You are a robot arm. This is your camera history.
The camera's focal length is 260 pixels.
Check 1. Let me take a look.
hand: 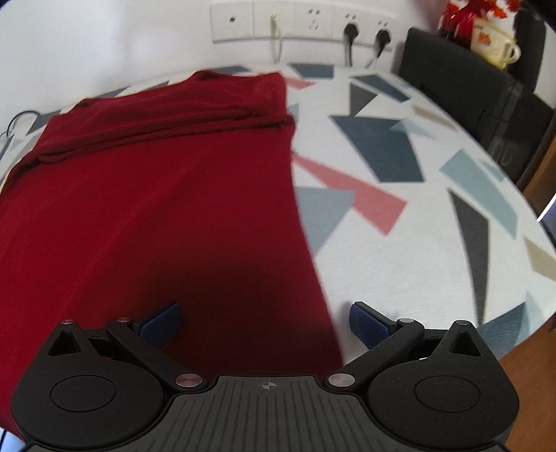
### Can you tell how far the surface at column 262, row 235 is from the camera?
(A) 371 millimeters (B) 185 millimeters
(B) 185 millimeters

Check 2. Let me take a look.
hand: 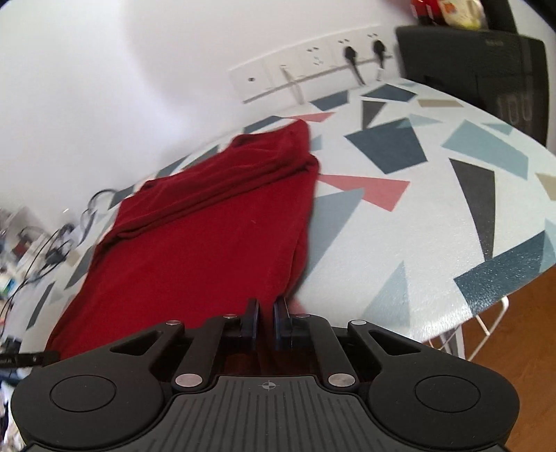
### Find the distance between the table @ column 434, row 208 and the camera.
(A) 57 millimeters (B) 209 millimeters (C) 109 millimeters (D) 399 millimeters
(B) 209 millimeters

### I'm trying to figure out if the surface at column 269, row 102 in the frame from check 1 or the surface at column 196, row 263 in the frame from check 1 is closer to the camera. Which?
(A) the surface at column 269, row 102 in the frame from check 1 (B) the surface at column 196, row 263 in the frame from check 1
(B) the surface at column 196, row 263 in the frame from check 1

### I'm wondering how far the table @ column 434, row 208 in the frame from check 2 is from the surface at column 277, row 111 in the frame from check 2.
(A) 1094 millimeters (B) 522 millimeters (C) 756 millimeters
(B) 522 millimeters

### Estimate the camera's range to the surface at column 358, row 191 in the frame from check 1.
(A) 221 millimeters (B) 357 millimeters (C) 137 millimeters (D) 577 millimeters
(A) 221 millimeters

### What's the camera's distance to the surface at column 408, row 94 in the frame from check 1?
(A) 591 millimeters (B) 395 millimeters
(B) 395 millimeters

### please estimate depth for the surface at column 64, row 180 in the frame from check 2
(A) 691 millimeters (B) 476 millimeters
(A) 691 millimeters

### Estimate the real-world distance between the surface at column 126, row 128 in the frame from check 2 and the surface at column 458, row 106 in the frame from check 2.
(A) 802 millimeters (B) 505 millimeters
(A) 802 millimeters

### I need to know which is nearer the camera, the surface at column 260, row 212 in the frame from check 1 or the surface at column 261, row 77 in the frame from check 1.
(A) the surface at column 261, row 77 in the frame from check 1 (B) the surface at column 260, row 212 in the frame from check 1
(B) the surface at column 260, row 212 in the frame from check 1

